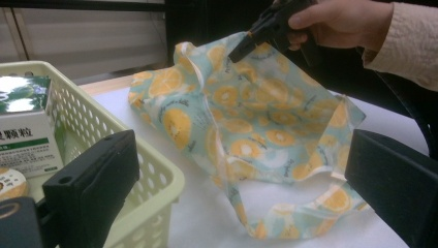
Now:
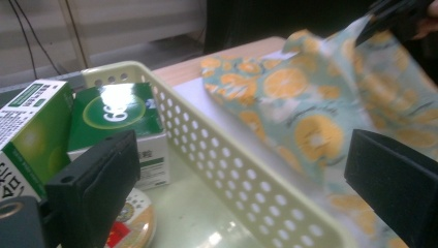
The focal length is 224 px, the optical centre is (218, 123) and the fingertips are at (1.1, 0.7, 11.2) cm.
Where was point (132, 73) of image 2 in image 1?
[39, 72]
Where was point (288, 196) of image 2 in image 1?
[146, 154]
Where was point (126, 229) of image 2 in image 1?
out of view
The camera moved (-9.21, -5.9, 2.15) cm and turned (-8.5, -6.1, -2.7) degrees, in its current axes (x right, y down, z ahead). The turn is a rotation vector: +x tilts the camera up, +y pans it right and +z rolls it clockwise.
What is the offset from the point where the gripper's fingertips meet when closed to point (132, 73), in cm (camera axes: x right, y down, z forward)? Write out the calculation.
Match in image 1: (39, 72)
Lens distortion: small
Corrected for the turn = (39, 72) rotated by (8.5, 6.1, 2.7) degrees = (71, 33)
Parallax in x = 71 − 132 = -61 px
Pixels from centre = 71 − 218 = -147 px
Depth = (focal length × move right − pixels from centre × move ahead) / parallax = (224 × (-9.21) − (-147) × 2.15) / (-61) = (-2063.04 − (-316.05)) / (-61) = -1746.99 / (-61) = 28.6 cm
Right of the camera = (x − centre x) × depth / focal length = (132 − 218) × 28.6 / 224 = -11.0 cm
Down from the camera = (y − centre y) × depth / focal length = (73 − 123) × 28.6 / 224 = -6.4 cm
From the fingertips = (right, down, depth) − fingertips = (-11.0, -6.4, 28.6) − (1.1, 0.7, 11.2) = (-12.1, -7.1, 17.4) cm
Would the fingertips close on that exact spot? no
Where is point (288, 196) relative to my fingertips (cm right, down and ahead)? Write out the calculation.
Match in image 1: (146, 154)
Lens distortion: small
Corrected for the turn = (146, 154) rotated by (8.5, 6.1, 2.7) degrees = (171, 117)
Parallax in x = 171 − 288 = -117 px
Pixels from centre = 171 − 218 = -47 px
Depth = (focal length × move right − pixels from centre × move ahead) / parallax = (224 × (-9.21) − (-47) × 2.15) / (-117) = (-2063.04 − (-101.05)) / (-117) = -1961.99 / (-117) = 16.8 cm
Right of the camera = (x − centre x) × depth / focal length = (288 − 218) × 16.8 / 224 = 5.2 cm
Down from the camera = (y − centre y) × depth / focal length = (196 − 123) × 16.8 / 224 = 5.5 cm
From the fingertips = (right, down, depth) − fingertips = (5.2, 5.5, 16.8) − (1.1, 0.7, 11.2) = (4.1, 4.8, 5.6) cm
Would the fingertips close on that exact spot? no
